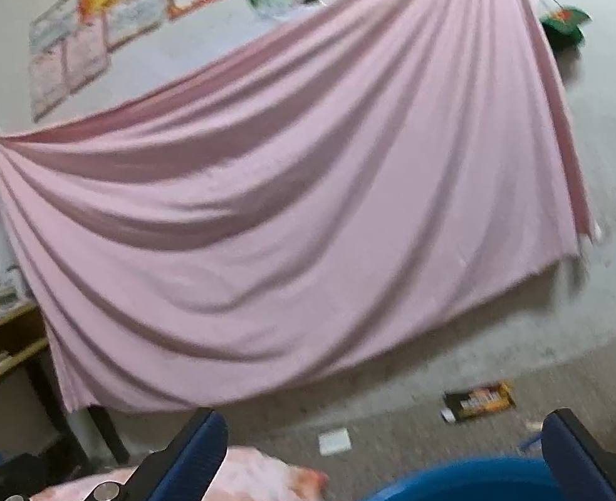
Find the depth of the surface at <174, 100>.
About 1.003 m

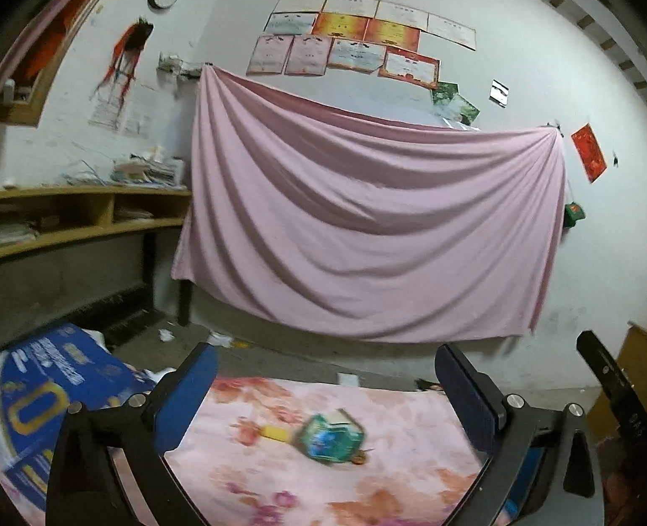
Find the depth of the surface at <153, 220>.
About 0.843 m

